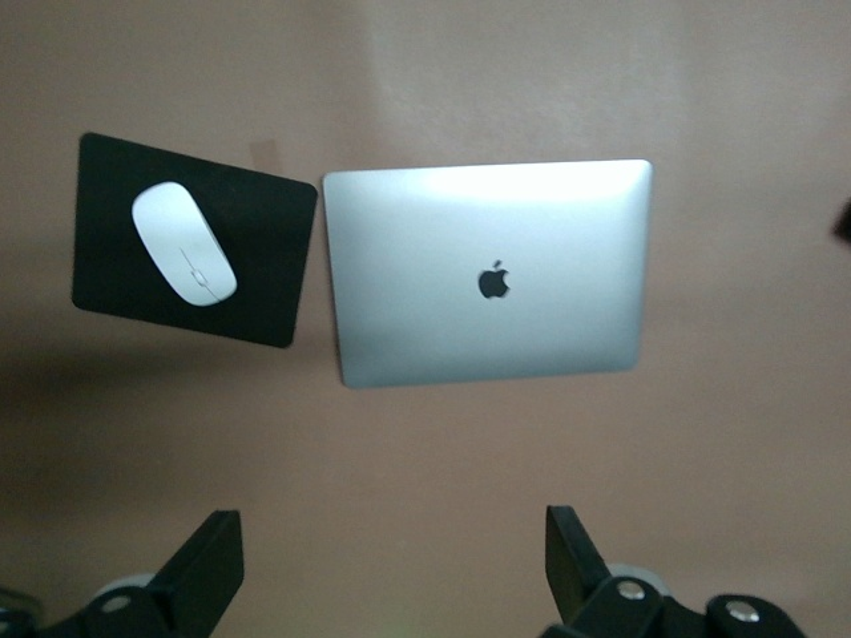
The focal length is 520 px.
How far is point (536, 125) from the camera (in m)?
0.47
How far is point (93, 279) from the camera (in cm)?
47.5
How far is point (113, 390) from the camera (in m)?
0.51
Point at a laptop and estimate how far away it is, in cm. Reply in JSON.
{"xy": [476, 273], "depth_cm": 49.4}
